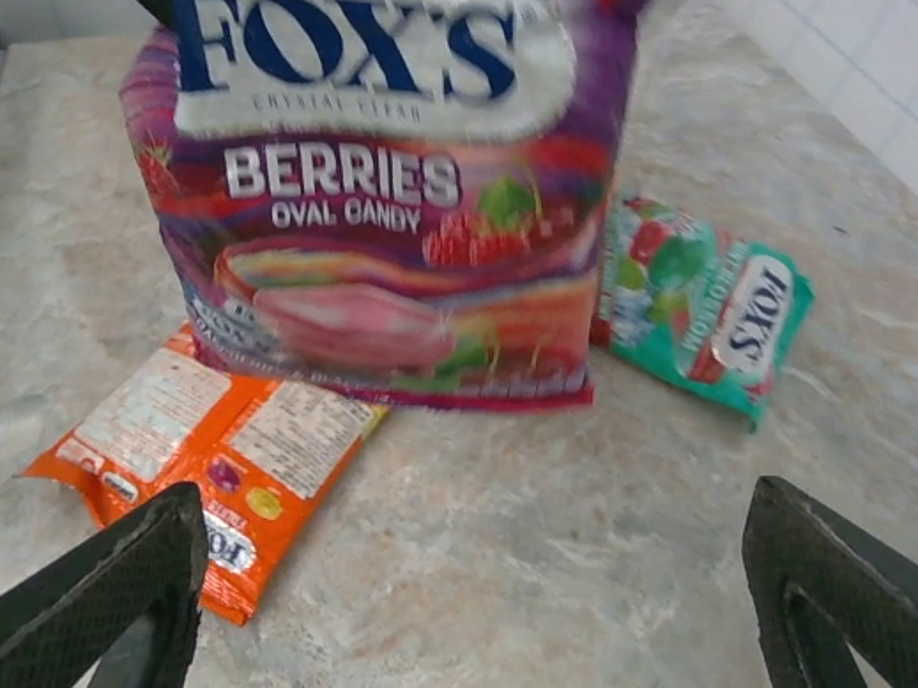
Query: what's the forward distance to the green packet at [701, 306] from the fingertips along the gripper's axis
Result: Roughly 30.1 centimetres.
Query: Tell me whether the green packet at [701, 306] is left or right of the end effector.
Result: Right.
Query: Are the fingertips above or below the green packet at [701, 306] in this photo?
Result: Below.
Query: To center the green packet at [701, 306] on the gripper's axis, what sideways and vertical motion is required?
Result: 14.0 centimetres right, then 13.6 centimetres down.
